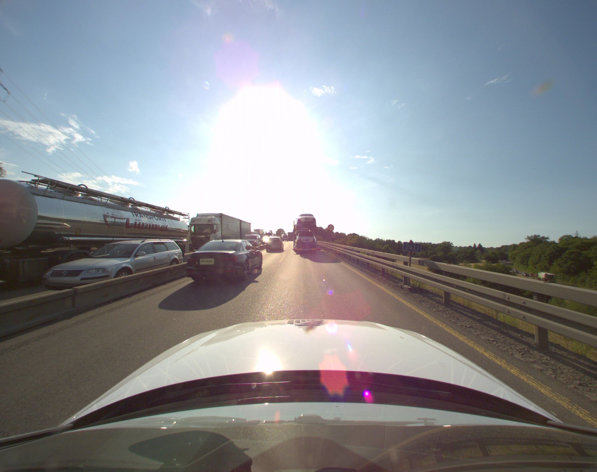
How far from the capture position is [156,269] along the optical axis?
7.24 m

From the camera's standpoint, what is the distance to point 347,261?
1410cm

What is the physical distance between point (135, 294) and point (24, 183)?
6310 millimetres

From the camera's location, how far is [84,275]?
614 centimetres

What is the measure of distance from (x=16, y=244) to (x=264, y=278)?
312 inches

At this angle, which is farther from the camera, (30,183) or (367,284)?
(30,183)

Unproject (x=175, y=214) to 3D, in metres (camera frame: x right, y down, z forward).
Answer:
(-9.20, -1.45, 16.19)

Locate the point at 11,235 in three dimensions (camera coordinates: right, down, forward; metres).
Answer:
(-9.10, 0.01, 6.98)

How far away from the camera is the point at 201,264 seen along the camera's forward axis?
249 inches

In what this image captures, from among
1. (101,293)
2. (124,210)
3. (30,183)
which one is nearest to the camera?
(101,293)

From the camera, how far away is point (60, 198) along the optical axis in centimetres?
843

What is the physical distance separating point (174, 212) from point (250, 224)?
78.3ft

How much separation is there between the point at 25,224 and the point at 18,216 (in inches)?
11.8

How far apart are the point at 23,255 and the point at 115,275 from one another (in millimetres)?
4235

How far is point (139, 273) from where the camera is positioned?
24.1 feet

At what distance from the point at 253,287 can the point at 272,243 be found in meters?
17.1

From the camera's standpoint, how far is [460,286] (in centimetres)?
426

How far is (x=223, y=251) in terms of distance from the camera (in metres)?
6.55

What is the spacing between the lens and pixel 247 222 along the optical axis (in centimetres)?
3641

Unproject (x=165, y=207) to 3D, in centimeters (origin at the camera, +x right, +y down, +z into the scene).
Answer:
(-940, -186, 1526)

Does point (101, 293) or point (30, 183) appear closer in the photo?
point (101, 293)

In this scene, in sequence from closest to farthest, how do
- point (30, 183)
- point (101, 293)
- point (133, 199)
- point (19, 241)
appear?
point (101, 293) → point (19, 241) → point (30, 183) → point (133, 199)

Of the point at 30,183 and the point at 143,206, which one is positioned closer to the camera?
the point at 30,183
